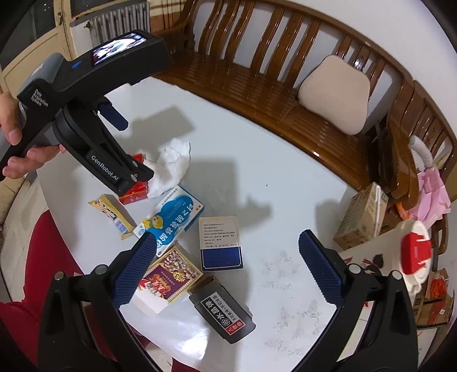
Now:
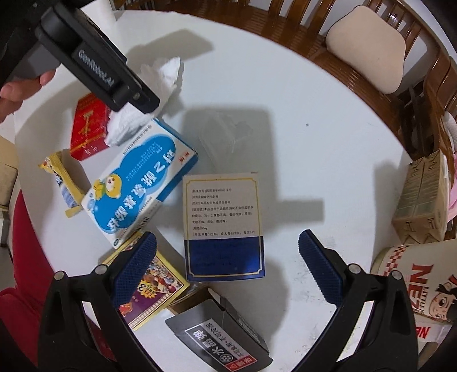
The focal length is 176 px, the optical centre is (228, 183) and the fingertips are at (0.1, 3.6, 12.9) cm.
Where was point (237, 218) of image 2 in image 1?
[226, 237]
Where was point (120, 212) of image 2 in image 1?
[163, 236]
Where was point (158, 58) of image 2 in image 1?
[173, 139]
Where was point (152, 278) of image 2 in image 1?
[183, 271]
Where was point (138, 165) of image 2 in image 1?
[173, 211]
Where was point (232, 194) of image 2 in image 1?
[223, 226]
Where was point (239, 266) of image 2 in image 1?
[229, 262]
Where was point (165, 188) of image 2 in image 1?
[189, 224]
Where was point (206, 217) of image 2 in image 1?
[211, 237]
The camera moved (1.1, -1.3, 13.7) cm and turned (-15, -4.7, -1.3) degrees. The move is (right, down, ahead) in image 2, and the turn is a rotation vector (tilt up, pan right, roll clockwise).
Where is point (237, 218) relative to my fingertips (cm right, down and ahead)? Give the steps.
Match in image 1: (226, 237)
Lens distortion: too large to triangulate
Depth ≈ 13.0 cm
Right of the camera = (x − centre x) × depth / focal length = (237 − 228) × 13.0 / 176 = 0.7 cm
Down from the camera = (y − centre y) × depth / focal length = (218 − 183) × 13.0 / 176 = 2.6 cm
Offset = (right, down, depth) − fingertips = (0.7, 2.6, 13.0) − (0.1, 3.6, 12.9) = (0.6, -1.0, 0.1) cm
Between the fingers? maybe
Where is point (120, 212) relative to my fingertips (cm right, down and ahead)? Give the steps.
Match in image 1: (163, 236)
Lens distortion: too large to triangulate
Depth ≈ 12.5 cm
Right of the camera ≈ -9.0 cm
Down from the camera ≈ 2.4 cm
Offset = (right, down, depth) − fingertips = (-9.0, 2.4, 12.5) − (0.1, 3.6, 12.9) = (-9.1, -1.2, -0.4) cm
Between the fingers? no
